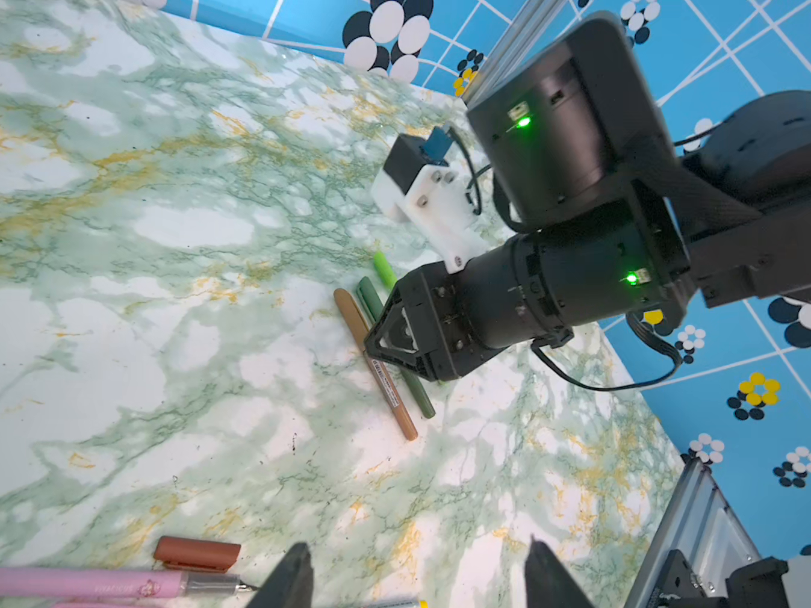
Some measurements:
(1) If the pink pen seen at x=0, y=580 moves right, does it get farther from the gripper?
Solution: nope
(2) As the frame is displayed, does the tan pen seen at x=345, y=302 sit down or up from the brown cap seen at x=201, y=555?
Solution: up
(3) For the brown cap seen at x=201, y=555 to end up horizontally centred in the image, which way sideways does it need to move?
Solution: right
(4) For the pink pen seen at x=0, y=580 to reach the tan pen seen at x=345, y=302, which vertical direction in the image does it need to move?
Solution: up
